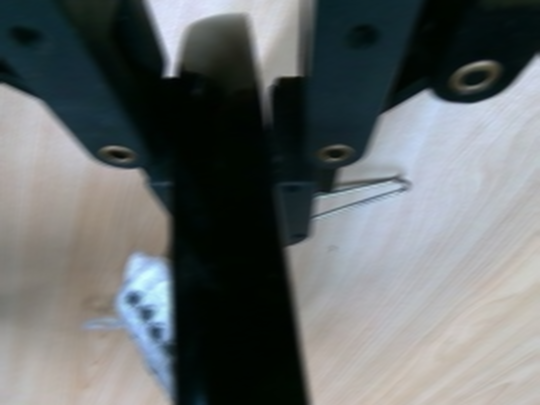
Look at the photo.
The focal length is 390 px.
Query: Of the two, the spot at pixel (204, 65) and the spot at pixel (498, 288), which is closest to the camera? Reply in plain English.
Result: Going with the spot at pixel (204, 65).
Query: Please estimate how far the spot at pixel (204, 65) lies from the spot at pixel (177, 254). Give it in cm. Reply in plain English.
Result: It's about 4.1cm.
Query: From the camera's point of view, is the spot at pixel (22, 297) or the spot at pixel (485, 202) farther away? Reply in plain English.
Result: I'd go with the spot at pixel (22, 297).
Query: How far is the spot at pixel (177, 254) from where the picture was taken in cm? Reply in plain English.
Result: I'd estimate 6.4cm.
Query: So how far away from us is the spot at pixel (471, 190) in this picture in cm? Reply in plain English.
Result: It's about 20.8cm away.
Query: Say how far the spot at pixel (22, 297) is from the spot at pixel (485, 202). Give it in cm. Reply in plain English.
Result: The distance is about 32.4cm.
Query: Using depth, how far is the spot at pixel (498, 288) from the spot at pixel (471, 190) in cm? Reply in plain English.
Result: 7.8cm or so.
